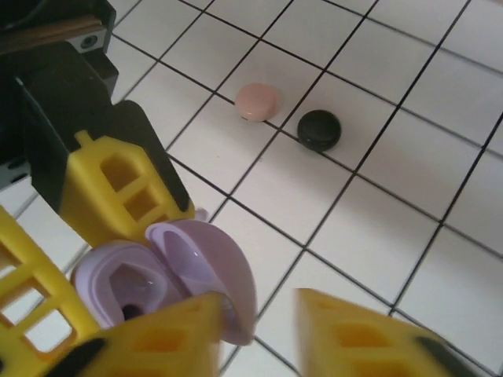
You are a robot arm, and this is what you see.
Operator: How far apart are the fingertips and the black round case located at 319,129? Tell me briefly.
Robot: 27.7 centimetres in a straight line.
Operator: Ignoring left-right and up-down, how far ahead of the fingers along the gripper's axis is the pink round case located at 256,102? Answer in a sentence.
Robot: I'd say 30.1 centimetres.
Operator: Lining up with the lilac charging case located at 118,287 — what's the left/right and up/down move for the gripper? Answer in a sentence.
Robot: Shift 3.8 centimetres to the left and 1.1 centimetres up.
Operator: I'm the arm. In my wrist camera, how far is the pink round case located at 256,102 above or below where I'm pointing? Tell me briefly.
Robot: 0.4 centimetres up relative to the gripper axis.
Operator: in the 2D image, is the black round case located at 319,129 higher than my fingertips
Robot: Yes.
